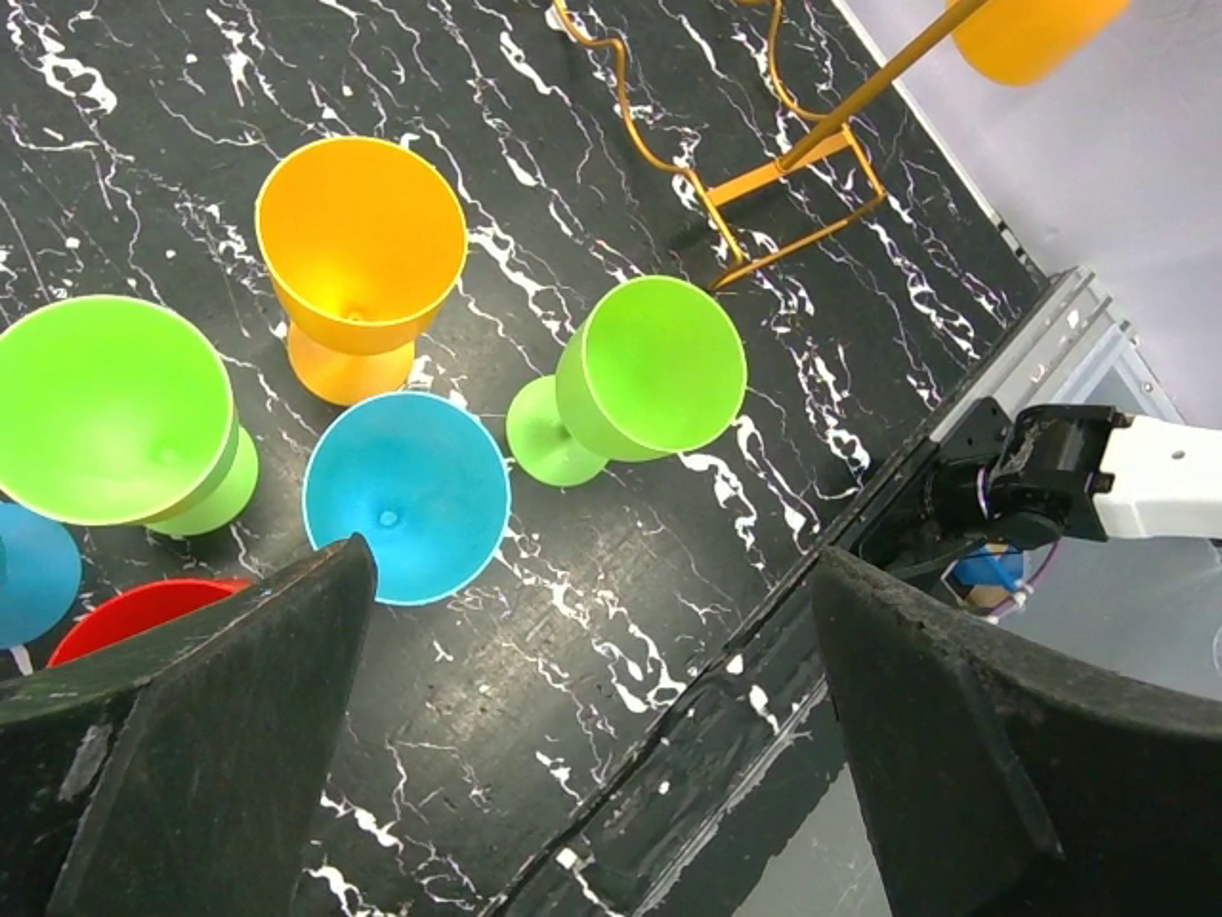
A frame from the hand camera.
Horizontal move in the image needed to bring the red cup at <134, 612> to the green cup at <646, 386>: right.
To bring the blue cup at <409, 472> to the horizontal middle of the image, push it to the right.
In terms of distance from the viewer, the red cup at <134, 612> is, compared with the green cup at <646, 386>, closer.
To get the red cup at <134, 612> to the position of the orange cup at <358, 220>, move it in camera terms 0.05 meters right, 0.17 meters up and 0.08 meters forward.
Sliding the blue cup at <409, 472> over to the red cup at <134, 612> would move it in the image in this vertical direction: down.
